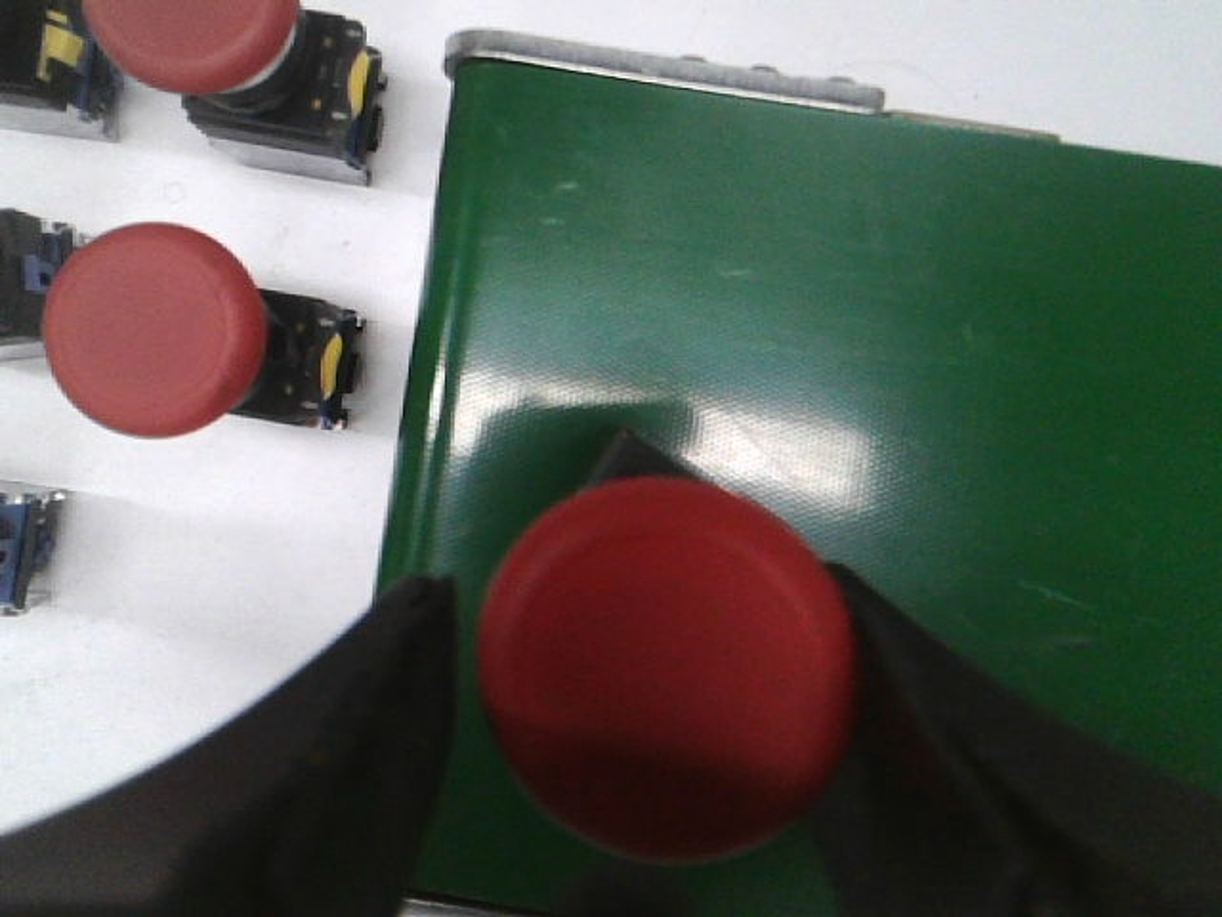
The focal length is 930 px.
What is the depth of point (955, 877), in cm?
7.9
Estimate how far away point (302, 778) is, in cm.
7.1
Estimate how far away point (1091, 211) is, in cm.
16.9
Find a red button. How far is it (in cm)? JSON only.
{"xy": [669, 635], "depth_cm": 9.6}
